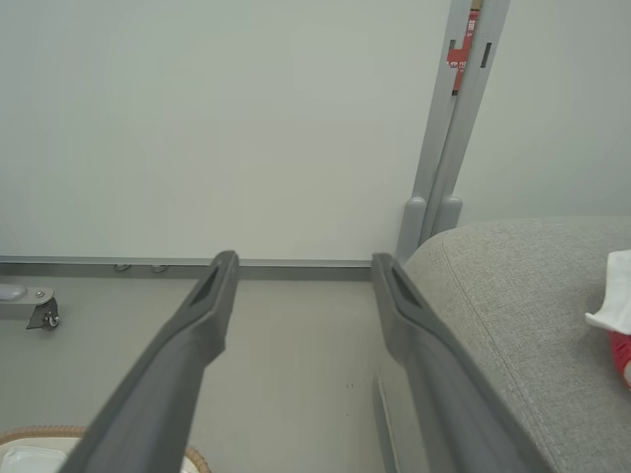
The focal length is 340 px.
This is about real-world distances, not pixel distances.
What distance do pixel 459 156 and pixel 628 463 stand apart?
517 millimetres

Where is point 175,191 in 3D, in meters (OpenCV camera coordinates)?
(-0.272, -0.087, 0.632)

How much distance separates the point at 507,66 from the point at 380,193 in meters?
0.28

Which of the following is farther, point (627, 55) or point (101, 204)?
point (101, 204)

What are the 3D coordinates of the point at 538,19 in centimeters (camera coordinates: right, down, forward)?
(33.0, -32.1, 49.9)

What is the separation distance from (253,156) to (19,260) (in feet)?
2.03

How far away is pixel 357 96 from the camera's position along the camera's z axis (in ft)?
1.81

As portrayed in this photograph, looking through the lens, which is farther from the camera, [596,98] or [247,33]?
[596,98]

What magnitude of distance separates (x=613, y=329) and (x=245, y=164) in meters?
0.54

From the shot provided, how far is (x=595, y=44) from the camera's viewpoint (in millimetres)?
519

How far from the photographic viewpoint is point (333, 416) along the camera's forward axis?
544 millimetres

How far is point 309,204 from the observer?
66.0cm

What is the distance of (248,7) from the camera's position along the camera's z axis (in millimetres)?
472

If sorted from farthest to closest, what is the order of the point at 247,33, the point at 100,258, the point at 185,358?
the point at 100,258 > the point at 247,33 > the point at 185,358

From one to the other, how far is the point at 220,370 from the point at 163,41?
1.828 feet

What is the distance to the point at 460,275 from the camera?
0.34 meters

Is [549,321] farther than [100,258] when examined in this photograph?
No

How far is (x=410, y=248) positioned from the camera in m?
0.71

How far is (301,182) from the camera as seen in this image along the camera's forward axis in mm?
633

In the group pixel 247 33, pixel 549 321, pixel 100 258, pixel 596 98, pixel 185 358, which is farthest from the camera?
pixel 100 258

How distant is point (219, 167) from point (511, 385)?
21.07 inches

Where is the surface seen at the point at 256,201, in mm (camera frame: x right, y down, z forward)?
(-116, -69, 652)

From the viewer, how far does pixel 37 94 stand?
0.52 meters
